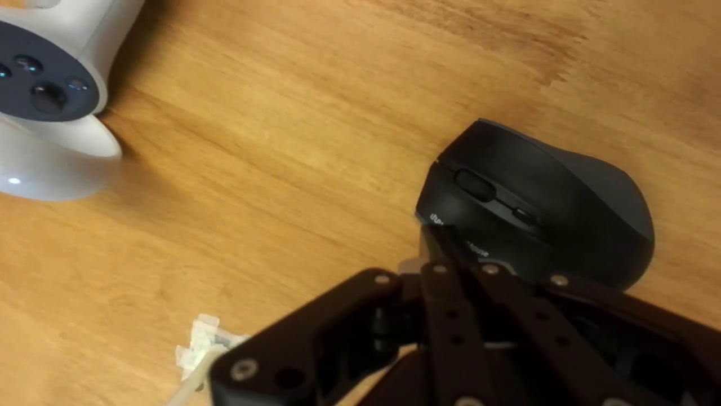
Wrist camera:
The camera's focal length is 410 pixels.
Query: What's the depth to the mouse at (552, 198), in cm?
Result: 16
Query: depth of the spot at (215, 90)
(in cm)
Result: 21
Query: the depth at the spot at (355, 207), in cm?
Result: 21
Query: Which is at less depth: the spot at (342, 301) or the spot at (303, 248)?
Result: spot at (342, 301)
